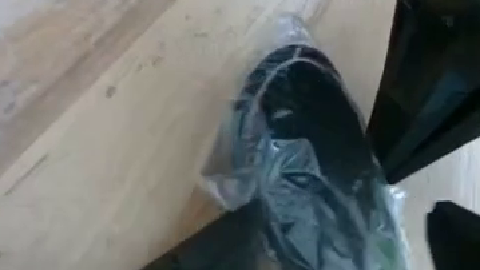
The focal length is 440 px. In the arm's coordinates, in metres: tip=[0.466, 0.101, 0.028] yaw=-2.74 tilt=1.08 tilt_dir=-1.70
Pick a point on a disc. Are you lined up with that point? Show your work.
Disc: at (318, 213)
Going straight down, the gripper lands at: (322, 221)
Error right in the image ≈ -0.001 m
Error up in the image ≈ 0.002 m
Image right, in the arm's axes = (cos(yaw), sin(yaw)) = (cos(-2.74), sin(-2.74)) = (-0.920, -0.391)
Image up, in the arm's axes = (-sin(yaw), cos(yaw)) = (0.391, -0.920)
Move = error right × image right + error up × image up = -0.001 × (-0.920, -0.391) + 0.002 × (0.391, -0.920) = (0.002, -0.001) m
Goal = tip + move = (0.466, 0.101) + (0.002, -0.001) = (0.468, 0.100) m
Distance to move = √(0.002² + (-0.001)²) = 0.002 m
Lined up (within 0.02 m)? 0.002 < 0.02, so yes
